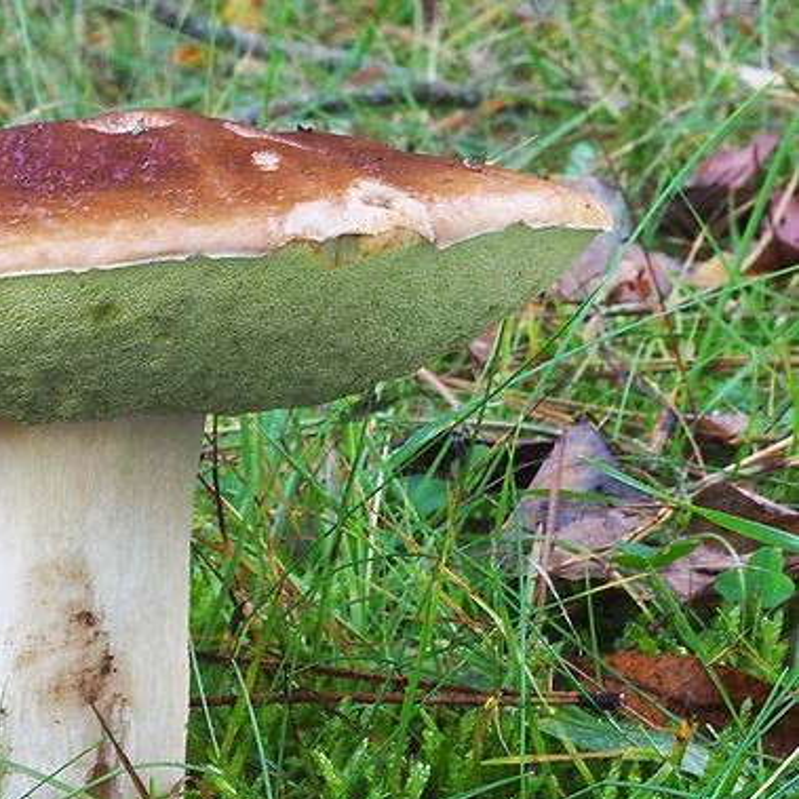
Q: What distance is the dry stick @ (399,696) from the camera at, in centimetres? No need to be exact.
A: 40 centimetres
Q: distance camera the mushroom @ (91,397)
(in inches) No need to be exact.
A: 12 inches
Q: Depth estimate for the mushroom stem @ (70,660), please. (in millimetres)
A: 343 millimetres
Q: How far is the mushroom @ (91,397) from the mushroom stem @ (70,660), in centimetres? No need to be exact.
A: 5 centimetres
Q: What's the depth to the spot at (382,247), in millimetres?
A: 279 millimetres
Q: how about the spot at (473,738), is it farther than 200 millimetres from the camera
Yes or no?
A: yes
